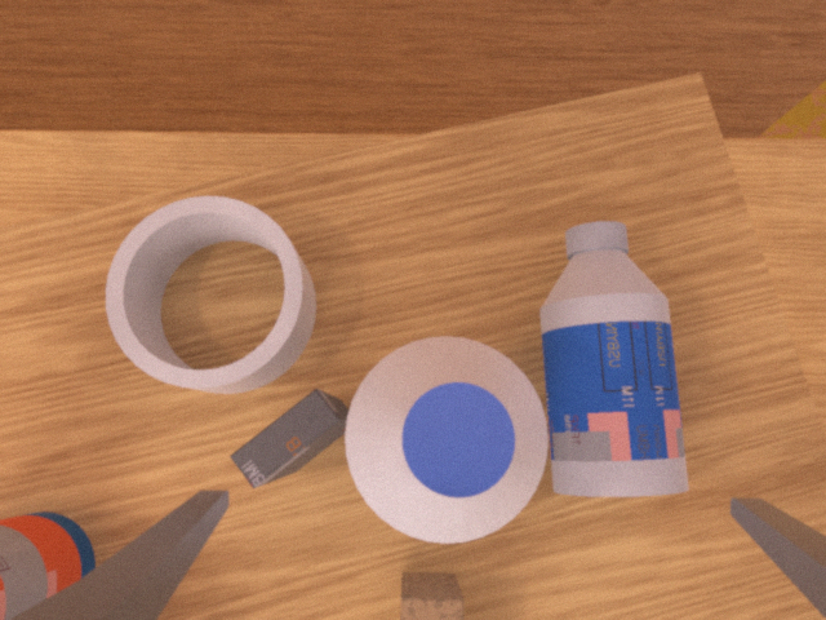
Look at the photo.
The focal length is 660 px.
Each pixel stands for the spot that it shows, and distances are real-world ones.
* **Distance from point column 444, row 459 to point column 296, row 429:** 0.095 m
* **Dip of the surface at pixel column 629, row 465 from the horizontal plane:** 8 deg
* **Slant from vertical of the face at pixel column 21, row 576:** 0 deg
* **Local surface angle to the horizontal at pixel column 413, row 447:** 0 deg
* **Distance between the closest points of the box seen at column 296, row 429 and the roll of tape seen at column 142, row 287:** 0.030 m
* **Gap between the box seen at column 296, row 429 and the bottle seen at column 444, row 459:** 0.005 m
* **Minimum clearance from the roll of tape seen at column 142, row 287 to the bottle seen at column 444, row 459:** 0.047 m
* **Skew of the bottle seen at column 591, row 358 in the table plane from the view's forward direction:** 5 deg
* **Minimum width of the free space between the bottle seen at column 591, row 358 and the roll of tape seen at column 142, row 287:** 0.116 m
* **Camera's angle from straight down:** 10 deg
